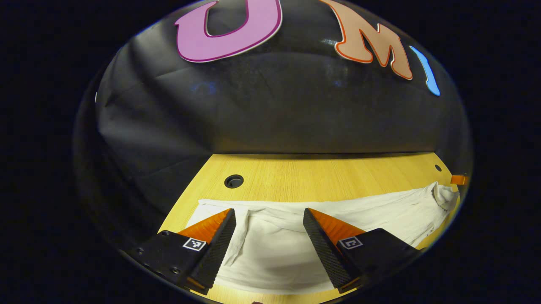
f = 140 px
Query: Next, the distance between the surface at x=194, y=78 and the light wooden tabletop at x=321, y=177.
A. 229 mm
B. 420 mm
Result: B
Query: Next, the distance between the surface at x=312, y=151 and the surface at x=284, y=256.
A. 167 mm
B. 304 mm
Result: B
Query: Next, the distance between the surface at x=289, y=140 and the surface at x=252, y=123.
A. 484 mm
B. 232 mm
C. 111 mm
D. 1012 mm
Result: C
